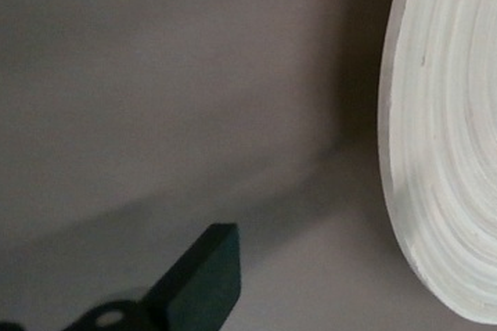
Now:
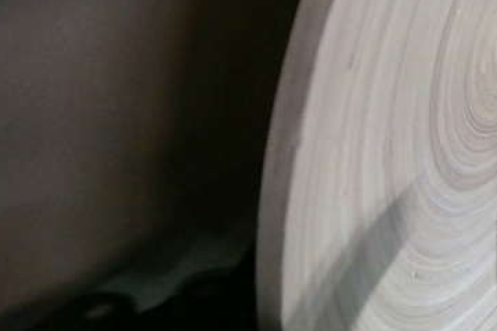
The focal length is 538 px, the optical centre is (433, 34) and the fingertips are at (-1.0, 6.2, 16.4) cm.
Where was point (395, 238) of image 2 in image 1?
[484, 173]
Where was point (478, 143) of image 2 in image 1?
out of view
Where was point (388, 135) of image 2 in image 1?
[466, 103]
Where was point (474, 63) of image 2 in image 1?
out of view
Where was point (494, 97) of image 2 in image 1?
out of view
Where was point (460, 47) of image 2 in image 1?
out of view
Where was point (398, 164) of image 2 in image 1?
[479, 123]
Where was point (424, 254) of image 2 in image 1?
out of view
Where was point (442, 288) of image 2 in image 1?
out of view
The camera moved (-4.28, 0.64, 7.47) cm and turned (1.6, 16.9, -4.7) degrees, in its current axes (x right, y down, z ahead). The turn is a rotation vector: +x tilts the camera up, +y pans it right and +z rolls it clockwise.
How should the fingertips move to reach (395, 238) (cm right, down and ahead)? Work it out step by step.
In image 1: (484, 173)
Lens distortion: small
With the camera's turn undone = (484, 173) rotated by (-1.6, -16.9, 4.7) degrees = (311, 189)
Shift in x = 311 − 395 = -84 px
Pixels from centre = 311 − 433 = -122 px
Depth = (focal length × move right − pixels from centre × move ahead) ÷ shift = (538 × (-4.28) − (-122) × 7.47) ÷ (-84) = (-2302.64 − (-911.34)) ÷ (-84) = -1391.3 ÷ (-84) = 16.6 cm
Right of the camera = (x − centre x) × depth ÷ focal length = (395 − 433) × 16.6 ÷ 538 = -1.2 cm
Down from the camera = (y − centre y) × depth ÷ focal length = (238 − 34) × 16.6 ÷ 538 = 6.3 cm
From the fingertips = (right, down, depth) − fingertips = (-1.2, 6.3, 16.6) − (-1.0, 6.2, 16.4) = (-0.2, 0.1, 0.2) cm
Is that point where the fingertips would close? yes
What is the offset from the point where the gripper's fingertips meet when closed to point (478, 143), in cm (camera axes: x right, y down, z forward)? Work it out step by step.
In image 1: out of view, so can't triangulate
Depth ≈ 21.9 cm
Right of the camera = (x − centre x) × depth ÷ focal length = (478 − 433) × 21.9 ÷ 538 = 1.8 cm
Down from the camera = (y − centre y) × depth ÷ focal length = (143 − 34) × 21.9 ÷ 538 = 4.4 cm
From the fingertips = (right, down, depth) − fingertips = (1.8, 4.4, 21.9) − (-1.0, 6.2, 16.4) = (2.8, -1.8, 5.5) cm
Is that point where the fingertips would close? no
